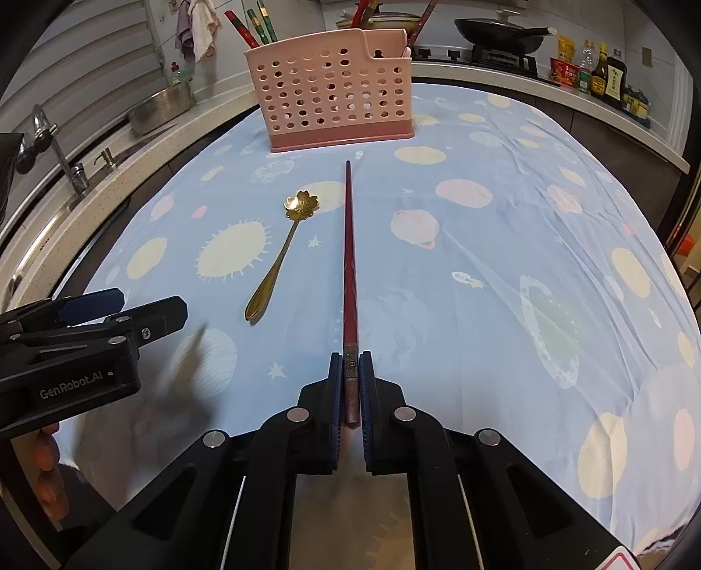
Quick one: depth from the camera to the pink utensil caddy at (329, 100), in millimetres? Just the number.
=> 252
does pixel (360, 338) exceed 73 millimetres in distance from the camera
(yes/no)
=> yes
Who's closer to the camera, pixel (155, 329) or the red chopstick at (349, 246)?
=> pixel (155, 329)
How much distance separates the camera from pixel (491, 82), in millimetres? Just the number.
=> 463
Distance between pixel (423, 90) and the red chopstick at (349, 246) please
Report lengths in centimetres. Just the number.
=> 47.4
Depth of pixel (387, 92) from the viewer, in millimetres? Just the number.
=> 245
